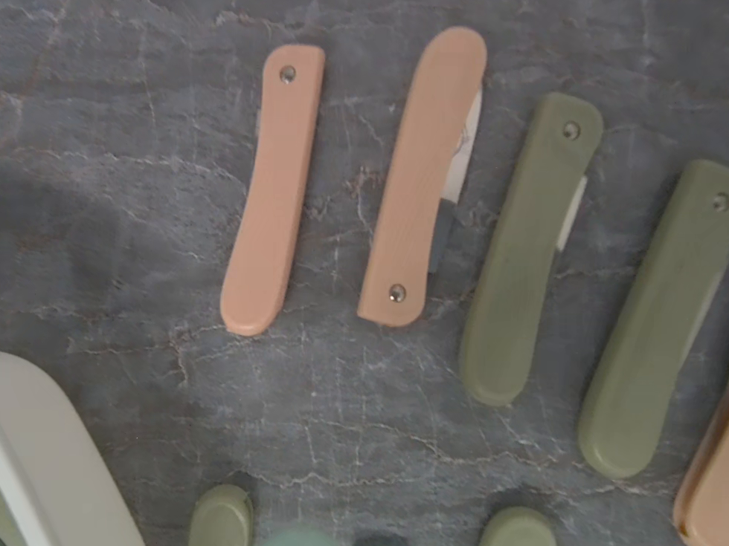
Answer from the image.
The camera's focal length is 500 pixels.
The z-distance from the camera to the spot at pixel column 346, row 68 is 7.6 in.
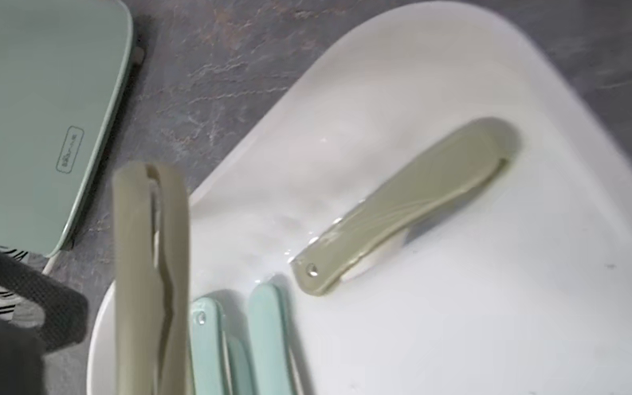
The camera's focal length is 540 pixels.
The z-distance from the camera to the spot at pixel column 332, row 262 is 9.8 in.
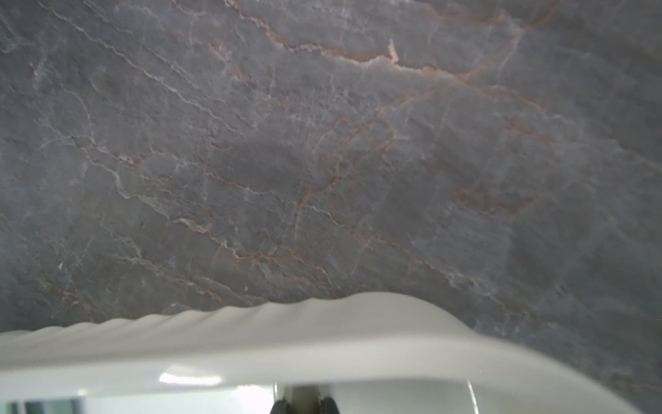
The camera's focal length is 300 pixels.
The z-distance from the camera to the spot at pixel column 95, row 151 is 4.6 in.
